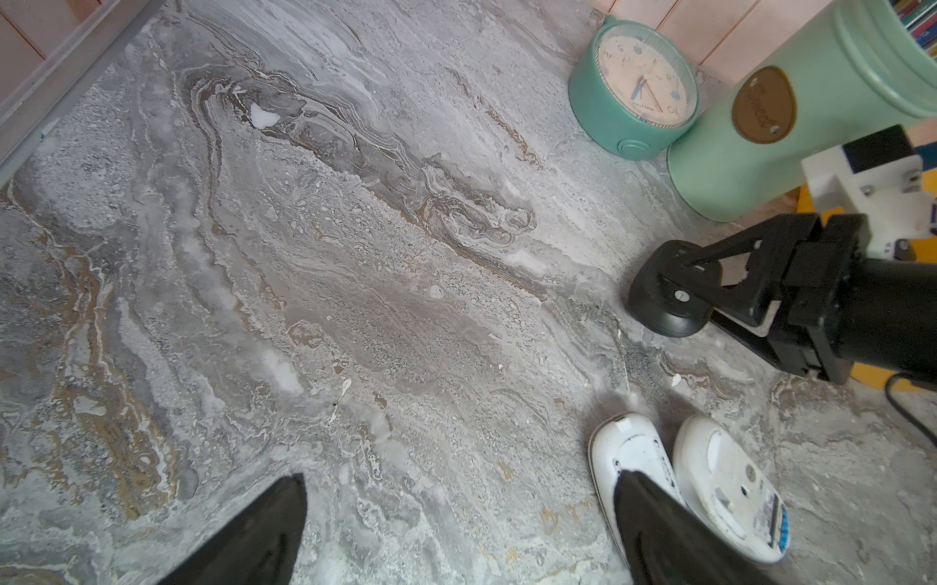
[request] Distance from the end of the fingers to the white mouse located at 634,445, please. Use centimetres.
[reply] 17.7 cm
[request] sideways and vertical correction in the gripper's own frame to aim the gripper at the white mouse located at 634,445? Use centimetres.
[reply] right by 11.8 cm / down by 9.4 cm
